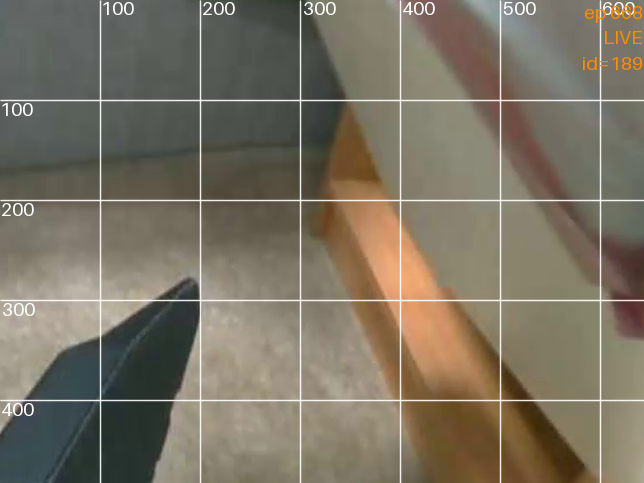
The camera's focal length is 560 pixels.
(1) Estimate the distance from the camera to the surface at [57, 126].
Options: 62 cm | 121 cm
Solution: 62 cm
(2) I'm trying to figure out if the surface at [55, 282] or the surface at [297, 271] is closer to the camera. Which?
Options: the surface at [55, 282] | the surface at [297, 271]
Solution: the surface at [55, 282]
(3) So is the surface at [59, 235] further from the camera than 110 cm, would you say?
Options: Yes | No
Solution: No
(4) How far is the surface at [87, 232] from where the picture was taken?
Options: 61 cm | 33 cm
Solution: 61 cm
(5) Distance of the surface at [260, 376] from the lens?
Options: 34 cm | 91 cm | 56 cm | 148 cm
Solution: 56 cm
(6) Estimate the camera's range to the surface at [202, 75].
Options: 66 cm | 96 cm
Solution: 66 cm
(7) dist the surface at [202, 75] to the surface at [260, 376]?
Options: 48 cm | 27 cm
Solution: 27 cm
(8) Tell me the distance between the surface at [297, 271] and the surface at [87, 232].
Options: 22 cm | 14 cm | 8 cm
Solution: 22 cm
